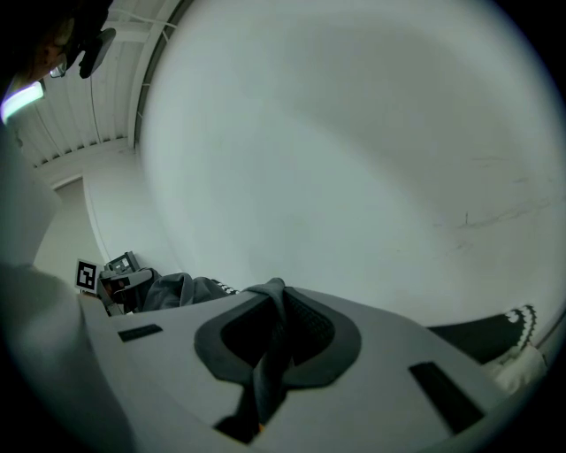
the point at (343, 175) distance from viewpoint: 239 millimeters.
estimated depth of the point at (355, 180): 231 millimeters.
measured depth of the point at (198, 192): 552 millimeters.
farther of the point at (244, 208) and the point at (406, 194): The point at (244, 208).
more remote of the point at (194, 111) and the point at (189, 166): The point at (189, 166).
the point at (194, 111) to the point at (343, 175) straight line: 631 millimeters.
